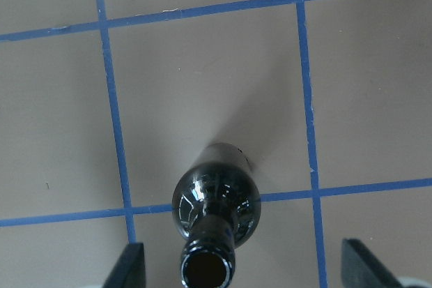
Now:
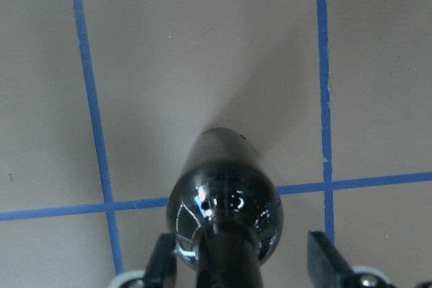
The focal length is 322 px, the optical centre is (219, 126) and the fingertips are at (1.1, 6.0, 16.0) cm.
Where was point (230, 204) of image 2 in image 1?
[221, 194]
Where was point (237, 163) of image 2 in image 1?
[226, 165]
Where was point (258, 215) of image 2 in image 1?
[240, 203]
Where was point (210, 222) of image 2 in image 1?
[201, 203]
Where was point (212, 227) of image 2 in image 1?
[203, 207]
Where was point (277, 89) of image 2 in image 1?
[268, 110]
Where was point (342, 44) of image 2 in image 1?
[322, 72]
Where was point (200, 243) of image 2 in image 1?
[193, 221]
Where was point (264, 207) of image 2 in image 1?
[245, 199]
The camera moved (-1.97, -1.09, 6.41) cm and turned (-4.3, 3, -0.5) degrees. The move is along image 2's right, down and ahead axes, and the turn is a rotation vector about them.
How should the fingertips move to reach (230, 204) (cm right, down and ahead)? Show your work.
Same point in image 1: (221, 194)
Lens distortion: small
Corrected for the turn = (221, 194) rotated by (4.3, -3, 0.5) degrees = (204, 169)
Shift in y = 169 − 204 = -35 px
Pixels from centre = 169 − 126 = 43 px
Depth = (focal length × move down − pixels from centre × move ahead) / shift = (322 × (-1.09) − 43 × 6.41) / (-35) = (-350.98 − 275.63) / (-35) = -626.61 / (-35) = 17.9 cm
Right of the camera = (x − centre x) × depth / focal length = (230 − 219) × 17.9 / 322 = 0.6 cm
Down from the camera = (y − centre y) × depth / focal length = (204 − 126) × 17.9 / 322 = 4.3 cm
From the fingertips = (right, down, depth) − fingertips = (0.6, 4.3, 17.9) − (1.1, 6.0, 16.0) = (-0.5, -1.7, 1.9) cm
Between the fingers? no
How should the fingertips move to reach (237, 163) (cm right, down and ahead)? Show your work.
Same point in image 1: (226, 165)
Lens distortion: small
Corrected for the turn = (226, 165) rotated by (4.3, -3, 0.5) degrees = (209, 141)
Shift in x = 209 − 237 = -28 px
Pixels from centre = 209 − 219 = -10 px
Depth = (focal length × move right − pixels from centre × move ahead) / shift = (322 × (-1.97) − (-10) × 6.41) / (-28) = (-634.34 − (-64.1)) / (-28) = -570.24 / (-28) = 20.4 cm
Right of the camera = (x − centre x) × depth / focal length = (237 − 219) × 20.4 / 322 = 1.1 cm
Down from the camera = (y − centre y) × depth / focal length = (163 − 126) × 20.4 / 322 = 2.3 cm
From the fingertips = (right, down, depth) − fingertips = (1.1, 2.3, 20.4) − (1.1, 6.0, 16.0) = (0.0, -3.7, 4.4) cm
Between the fingers? no
